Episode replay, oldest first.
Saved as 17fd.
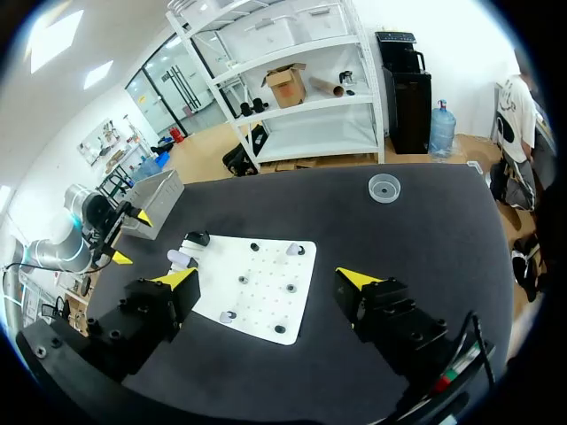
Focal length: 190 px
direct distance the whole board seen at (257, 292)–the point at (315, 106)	1212 millimeters
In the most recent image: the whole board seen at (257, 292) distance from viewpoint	261 millimeters
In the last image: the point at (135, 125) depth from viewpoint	3355 millimeters
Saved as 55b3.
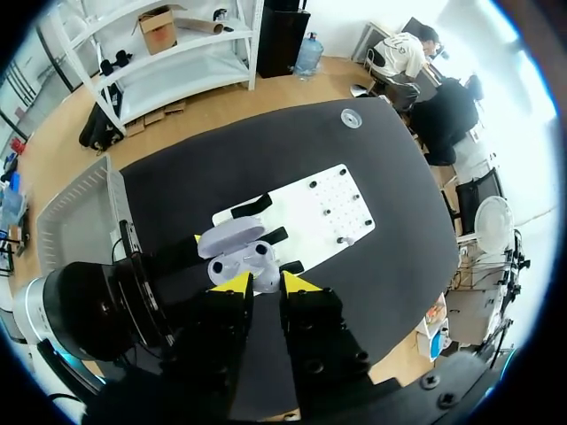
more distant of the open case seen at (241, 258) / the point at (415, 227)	the point at (415, 227)
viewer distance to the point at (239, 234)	121 millimeters
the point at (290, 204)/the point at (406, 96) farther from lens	the point at (406, 96)
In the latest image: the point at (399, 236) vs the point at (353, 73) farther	the point at (353, 73)
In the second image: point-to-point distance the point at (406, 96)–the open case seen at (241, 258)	1974 millimeters
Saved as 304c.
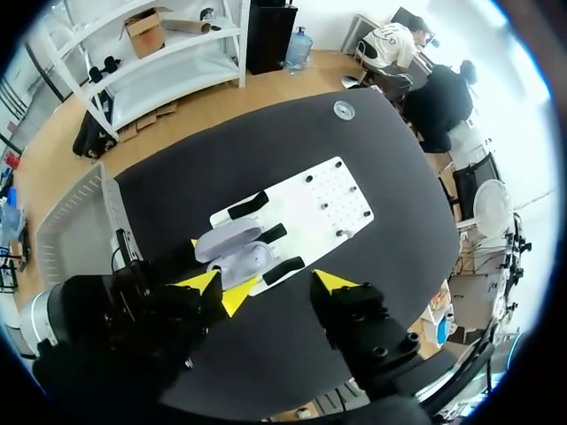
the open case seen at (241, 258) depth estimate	126 millimeters
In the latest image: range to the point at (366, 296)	85 millimeters
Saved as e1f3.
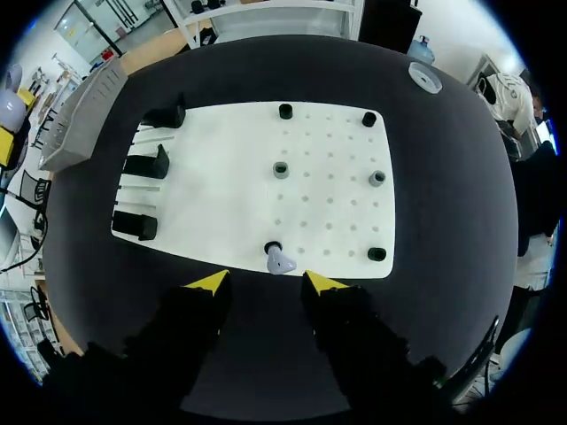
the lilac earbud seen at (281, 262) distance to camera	107 millimeters
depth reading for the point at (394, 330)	117 millimeters
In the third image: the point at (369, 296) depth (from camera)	84 millimeters
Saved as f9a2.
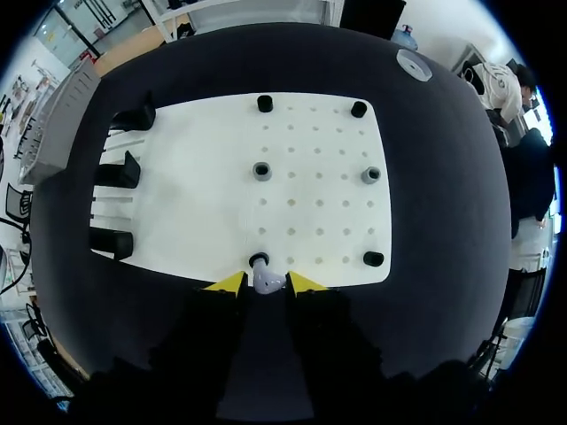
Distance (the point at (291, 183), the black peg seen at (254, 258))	57 millimeters
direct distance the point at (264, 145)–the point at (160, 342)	205 millimeters
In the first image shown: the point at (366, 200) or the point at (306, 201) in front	the point at (366, 200)
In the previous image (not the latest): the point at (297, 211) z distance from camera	144 millimeters
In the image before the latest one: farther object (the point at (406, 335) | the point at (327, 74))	the point at (327, 74)
